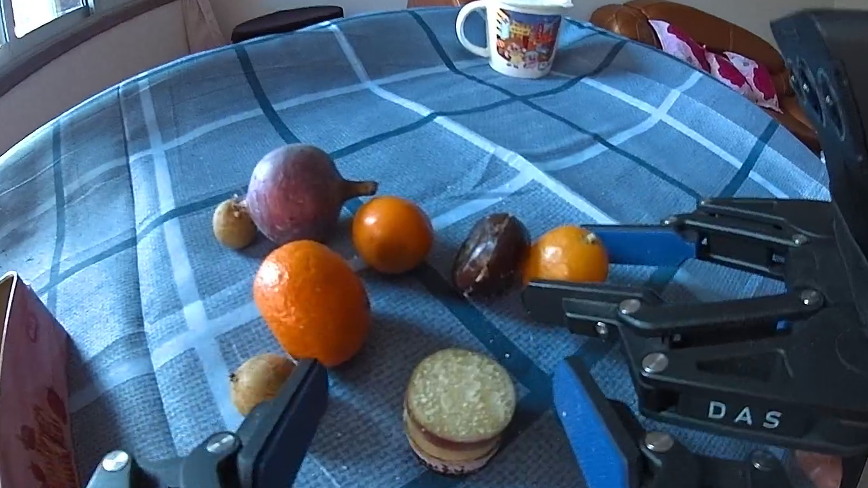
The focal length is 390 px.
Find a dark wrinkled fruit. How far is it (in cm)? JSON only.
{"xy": [488, 261], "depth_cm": 15.2}
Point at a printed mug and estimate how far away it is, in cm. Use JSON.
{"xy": [523, 15], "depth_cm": 33.3}
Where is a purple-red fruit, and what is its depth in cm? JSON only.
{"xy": [296, 197], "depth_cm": 16.2}
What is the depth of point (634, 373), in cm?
9.3
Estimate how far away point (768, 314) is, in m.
0.08
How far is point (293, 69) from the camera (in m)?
0.33
